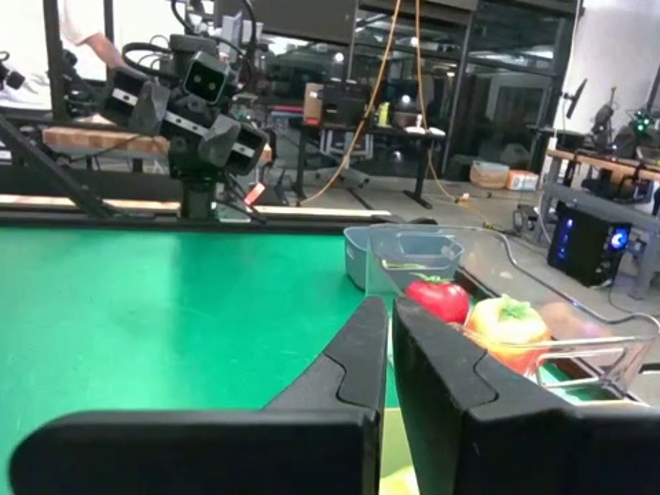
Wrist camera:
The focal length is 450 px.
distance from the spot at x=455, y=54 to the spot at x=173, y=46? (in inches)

171.7 inches.

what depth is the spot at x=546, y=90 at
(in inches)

188.9 inches.

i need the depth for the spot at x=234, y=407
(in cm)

34.9 centimetres.

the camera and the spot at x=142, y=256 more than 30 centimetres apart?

Yes.

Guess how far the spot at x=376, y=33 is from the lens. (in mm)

3918 millimetres.

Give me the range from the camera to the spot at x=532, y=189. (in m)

5.019 metres.

